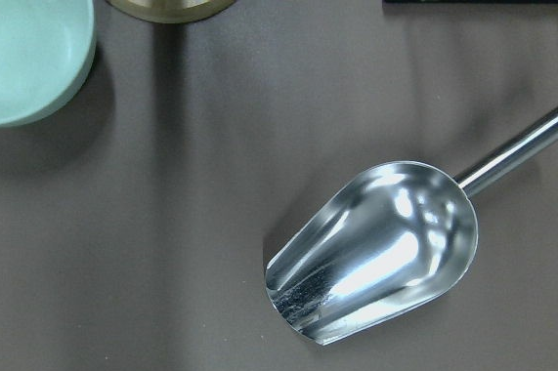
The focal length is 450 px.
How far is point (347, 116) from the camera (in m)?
0.342
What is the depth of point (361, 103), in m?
0.343
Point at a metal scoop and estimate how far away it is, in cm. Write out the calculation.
Location: (371, 254)
Edges: (395, 161), (449, 288)
Apparent span = sqrt((449 - 395)^2 + (288 - 161)^2) = 138 px
Physical span: about 9.2 cm
Depth = focal length * physical span / apparent span = 450 * 9.2 / 138 = 30.0 cm
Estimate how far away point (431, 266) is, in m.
0.312
